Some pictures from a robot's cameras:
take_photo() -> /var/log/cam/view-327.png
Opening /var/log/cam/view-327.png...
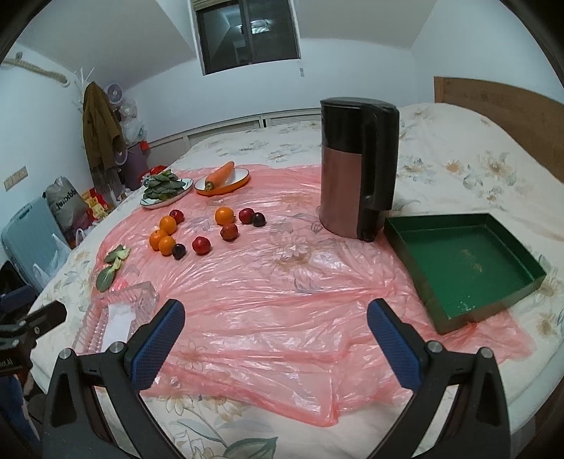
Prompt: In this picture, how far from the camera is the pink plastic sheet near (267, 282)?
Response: Its depth is about 29.0 centimetres.

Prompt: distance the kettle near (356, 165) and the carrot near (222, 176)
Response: roughly 41.8 centimetres

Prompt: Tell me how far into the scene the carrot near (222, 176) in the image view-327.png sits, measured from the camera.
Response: It's 60.4 centimetres away.

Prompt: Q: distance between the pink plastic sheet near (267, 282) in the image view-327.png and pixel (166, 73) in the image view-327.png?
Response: I'd say 234.3 centimetres.

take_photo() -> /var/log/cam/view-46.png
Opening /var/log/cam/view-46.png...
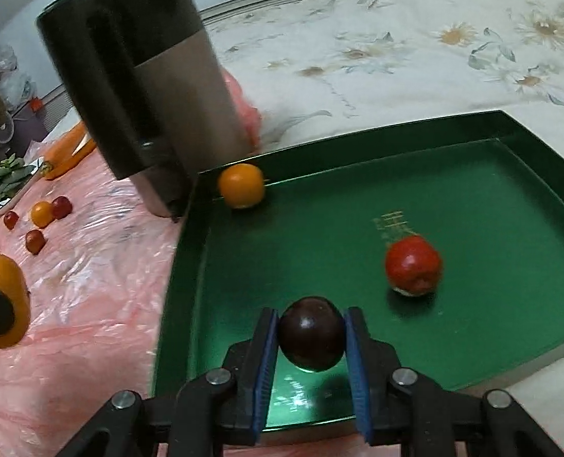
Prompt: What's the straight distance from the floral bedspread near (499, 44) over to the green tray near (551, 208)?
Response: Roughly 38.2 centimetres.

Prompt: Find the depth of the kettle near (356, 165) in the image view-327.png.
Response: 30.2 centimetres from the camera.

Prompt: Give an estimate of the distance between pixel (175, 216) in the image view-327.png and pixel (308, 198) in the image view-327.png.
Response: It comes to 31.3 centimetres.

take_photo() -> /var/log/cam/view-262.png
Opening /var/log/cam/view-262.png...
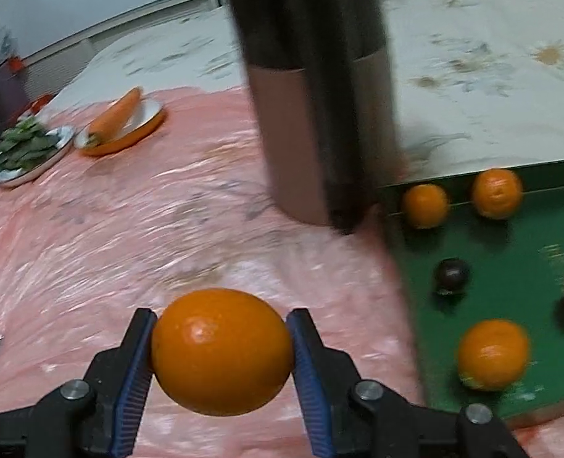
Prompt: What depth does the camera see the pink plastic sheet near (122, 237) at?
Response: Roughly 37.8 centimetres from the viewpoint.

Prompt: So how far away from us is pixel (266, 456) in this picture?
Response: It's about 18.6 centimetres away.

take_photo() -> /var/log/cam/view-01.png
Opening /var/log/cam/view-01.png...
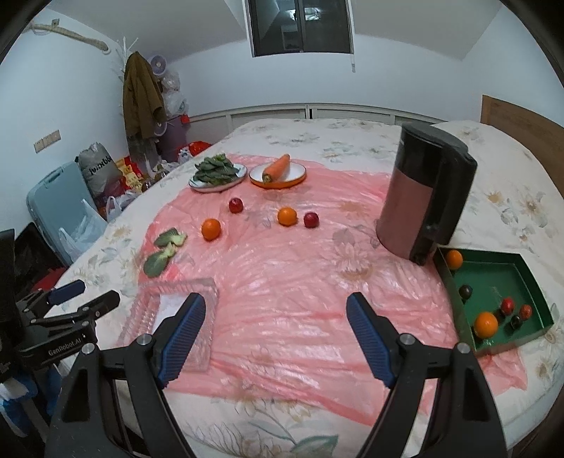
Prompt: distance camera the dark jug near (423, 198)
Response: I'd say 29.0 centimetres.

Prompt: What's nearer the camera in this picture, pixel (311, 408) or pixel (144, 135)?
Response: Pixel (311, 408), it seems.

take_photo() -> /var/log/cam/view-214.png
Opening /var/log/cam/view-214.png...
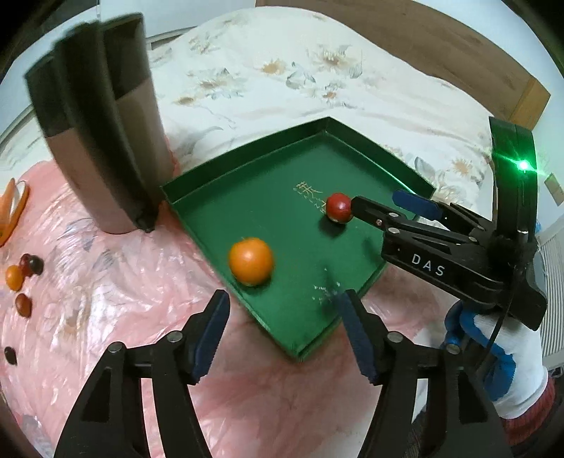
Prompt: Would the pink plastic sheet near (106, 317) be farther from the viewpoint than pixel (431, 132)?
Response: No.

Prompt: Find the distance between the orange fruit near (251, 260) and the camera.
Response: Depth: 16.6 centimetres.

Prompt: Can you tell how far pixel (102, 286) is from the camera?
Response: About 16.5 centimetres from the camera.

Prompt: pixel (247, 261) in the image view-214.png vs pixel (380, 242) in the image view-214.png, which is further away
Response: Pixel (380, 242) in the image view-214.png, I'd say.

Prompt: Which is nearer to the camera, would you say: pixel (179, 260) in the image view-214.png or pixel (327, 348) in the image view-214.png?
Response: That would be pixel (327, 348) in the image view-214.png.

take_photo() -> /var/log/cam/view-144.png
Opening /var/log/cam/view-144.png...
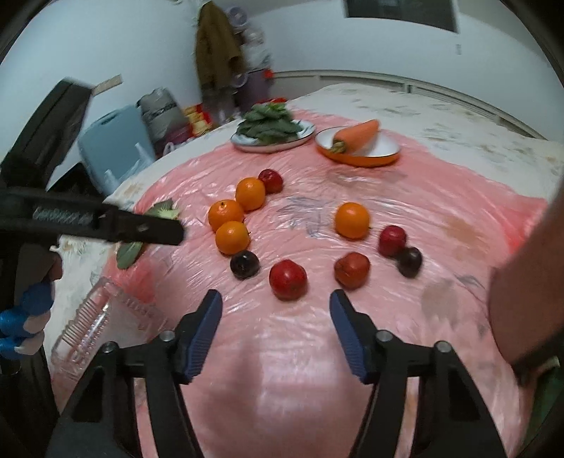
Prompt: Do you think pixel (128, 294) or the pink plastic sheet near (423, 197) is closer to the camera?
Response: Closer: pixel (128, 294)

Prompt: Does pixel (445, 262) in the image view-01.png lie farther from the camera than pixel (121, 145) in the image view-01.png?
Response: No.

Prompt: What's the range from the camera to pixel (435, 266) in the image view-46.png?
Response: Close to 15.0 centimetres.

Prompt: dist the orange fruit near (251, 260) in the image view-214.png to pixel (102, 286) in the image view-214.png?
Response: Best guess: 16.8 centimetres.

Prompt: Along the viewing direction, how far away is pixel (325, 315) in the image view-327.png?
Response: 22.5 centimetres or so.

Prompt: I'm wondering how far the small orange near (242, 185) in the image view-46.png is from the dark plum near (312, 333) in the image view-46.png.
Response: Looks like 16.3 centimetres.

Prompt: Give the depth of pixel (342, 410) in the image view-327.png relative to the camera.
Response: It's about 14.0 centimetres away.

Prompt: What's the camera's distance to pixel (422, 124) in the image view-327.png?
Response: 73.4 centimetres.

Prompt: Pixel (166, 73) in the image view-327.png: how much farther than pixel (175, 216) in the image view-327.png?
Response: 102.3 centimetres more distance.

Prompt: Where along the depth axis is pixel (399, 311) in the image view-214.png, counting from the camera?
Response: Somewhere near 18.3 centimetres.

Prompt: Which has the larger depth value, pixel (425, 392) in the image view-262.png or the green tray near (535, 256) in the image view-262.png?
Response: That's the green tray near (535, 256) in the image view-262.png.

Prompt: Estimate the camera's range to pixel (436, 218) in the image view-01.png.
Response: Its depth is about 29.0 centimetres.

